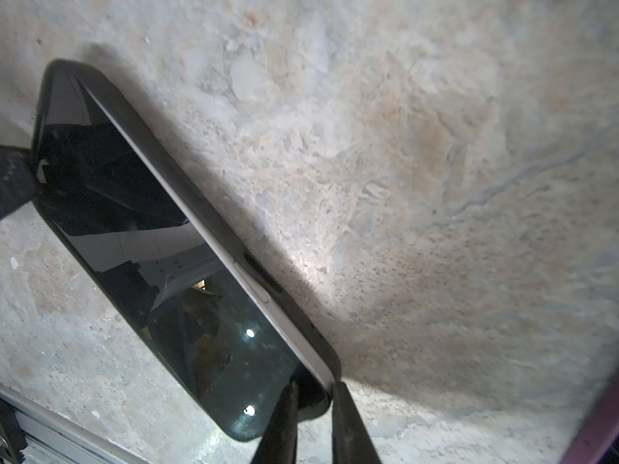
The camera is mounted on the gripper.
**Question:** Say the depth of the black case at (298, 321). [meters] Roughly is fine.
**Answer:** 0.09

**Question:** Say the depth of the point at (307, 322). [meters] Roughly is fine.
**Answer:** 0.10

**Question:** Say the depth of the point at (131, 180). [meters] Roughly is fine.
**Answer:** 0.10

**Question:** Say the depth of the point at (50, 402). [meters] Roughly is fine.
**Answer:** 0.20

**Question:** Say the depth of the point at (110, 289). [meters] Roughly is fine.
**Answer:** 0.12

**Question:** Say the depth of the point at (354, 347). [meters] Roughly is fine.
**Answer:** 0.10

